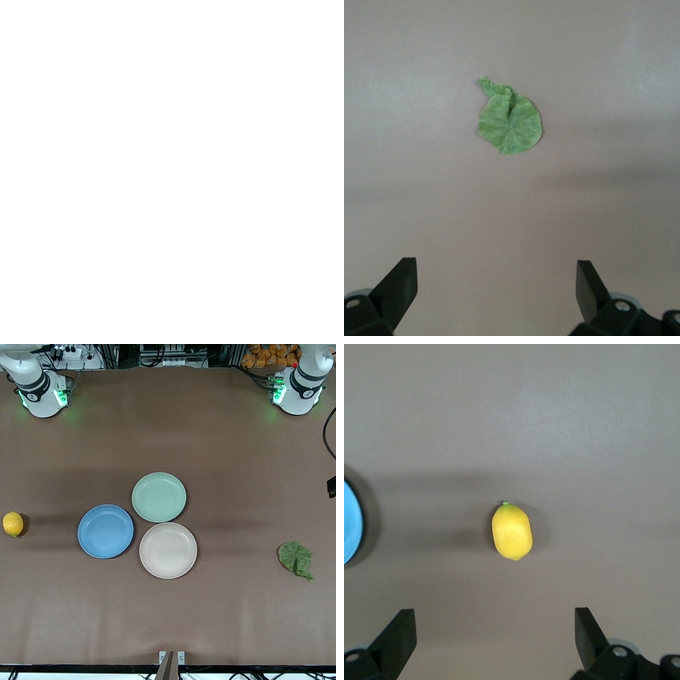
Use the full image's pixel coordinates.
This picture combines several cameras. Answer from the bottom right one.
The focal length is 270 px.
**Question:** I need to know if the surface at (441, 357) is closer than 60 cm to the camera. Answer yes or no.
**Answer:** yes

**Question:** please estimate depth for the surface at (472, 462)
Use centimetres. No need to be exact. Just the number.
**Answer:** 43

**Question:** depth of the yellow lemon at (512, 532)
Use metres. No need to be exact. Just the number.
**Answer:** 0.40

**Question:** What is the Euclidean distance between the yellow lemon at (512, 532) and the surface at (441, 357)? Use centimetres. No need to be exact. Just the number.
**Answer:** 28

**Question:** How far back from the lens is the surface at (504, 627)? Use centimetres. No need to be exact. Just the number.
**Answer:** 50

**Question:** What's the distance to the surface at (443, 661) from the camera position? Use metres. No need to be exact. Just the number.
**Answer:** 0.51

